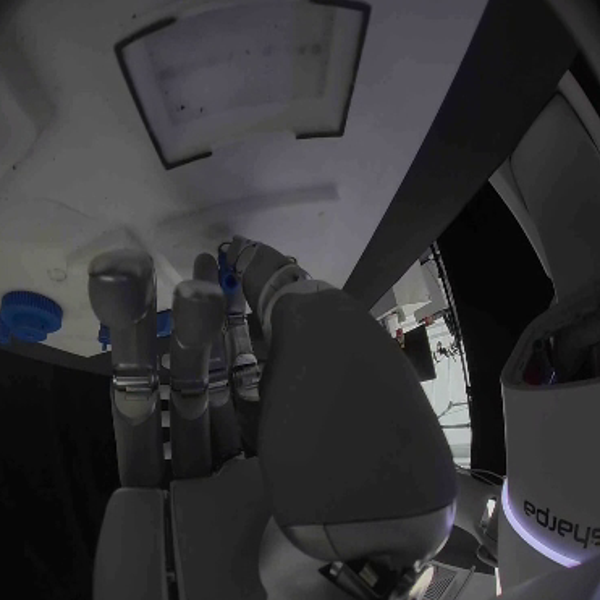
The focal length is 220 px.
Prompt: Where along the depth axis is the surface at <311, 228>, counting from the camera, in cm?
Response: 14.5 centimeters

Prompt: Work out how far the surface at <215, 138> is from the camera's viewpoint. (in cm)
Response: 6.4 centimeters

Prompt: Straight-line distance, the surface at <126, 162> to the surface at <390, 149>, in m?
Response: 0.129 meters

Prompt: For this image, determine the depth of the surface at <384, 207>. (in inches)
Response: 5.9 inches

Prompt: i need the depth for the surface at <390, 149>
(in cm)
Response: 10.5 centimeters

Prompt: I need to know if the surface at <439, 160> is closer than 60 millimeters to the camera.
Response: no

